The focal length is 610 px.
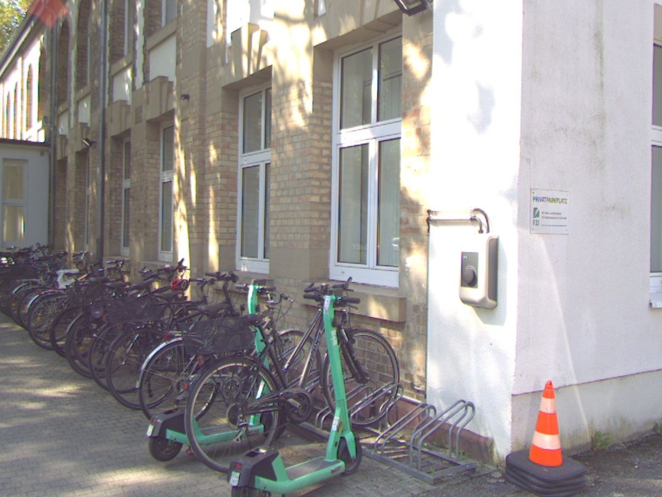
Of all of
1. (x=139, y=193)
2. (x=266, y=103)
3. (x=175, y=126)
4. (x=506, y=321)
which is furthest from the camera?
(x=139, y=193)

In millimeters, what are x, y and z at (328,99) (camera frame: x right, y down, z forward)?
(-33, -1468, 6296)

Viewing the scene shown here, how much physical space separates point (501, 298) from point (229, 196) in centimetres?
464

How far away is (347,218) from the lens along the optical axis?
652 cm

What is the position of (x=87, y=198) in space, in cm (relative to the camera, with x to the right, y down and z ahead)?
(-509, -99, 1245)

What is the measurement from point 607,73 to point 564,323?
180cm

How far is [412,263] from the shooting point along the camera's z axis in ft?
16.1

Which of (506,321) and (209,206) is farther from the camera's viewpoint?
(209,206)

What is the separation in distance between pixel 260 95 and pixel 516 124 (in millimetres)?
3993

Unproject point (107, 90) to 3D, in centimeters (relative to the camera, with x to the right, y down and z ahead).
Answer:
(-441, -300, 1175)

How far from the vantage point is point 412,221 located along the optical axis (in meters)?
4.96

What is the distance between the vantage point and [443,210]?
4550 millimetres

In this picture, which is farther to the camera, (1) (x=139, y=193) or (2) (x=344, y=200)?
(1) (x=139, y=193)

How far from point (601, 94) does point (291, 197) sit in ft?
9.73

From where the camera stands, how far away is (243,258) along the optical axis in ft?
25.7

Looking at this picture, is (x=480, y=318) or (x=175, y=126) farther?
(x=175, y=126)

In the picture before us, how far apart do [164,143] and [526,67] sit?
757cm

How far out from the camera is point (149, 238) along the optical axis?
405 inches

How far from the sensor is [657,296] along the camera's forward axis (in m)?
5.85

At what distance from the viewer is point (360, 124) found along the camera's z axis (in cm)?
586

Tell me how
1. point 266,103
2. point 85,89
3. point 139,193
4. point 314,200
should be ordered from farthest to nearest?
point 85,89, point 139,193, point 266,103, point 314,200

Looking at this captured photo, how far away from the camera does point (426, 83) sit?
15.4ft

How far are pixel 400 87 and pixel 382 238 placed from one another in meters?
1.77
